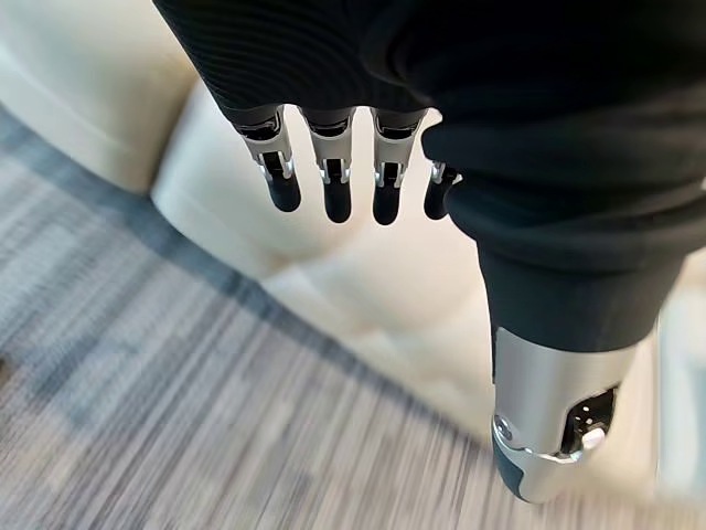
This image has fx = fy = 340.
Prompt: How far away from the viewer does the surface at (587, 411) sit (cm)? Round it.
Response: 7

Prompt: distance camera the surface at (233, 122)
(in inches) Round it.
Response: 4

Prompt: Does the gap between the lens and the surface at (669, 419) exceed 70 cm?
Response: Yes

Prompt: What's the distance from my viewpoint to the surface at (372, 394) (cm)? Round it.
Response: 82

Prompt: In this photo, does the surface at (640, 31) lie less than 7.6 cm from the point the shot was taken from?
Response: Yes

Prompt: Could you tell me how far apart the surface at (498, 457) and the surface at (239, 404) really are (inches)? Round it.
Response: 25

